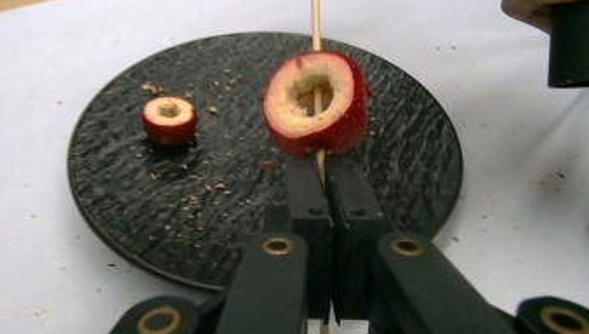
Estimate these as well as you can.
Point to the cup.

cup not visible

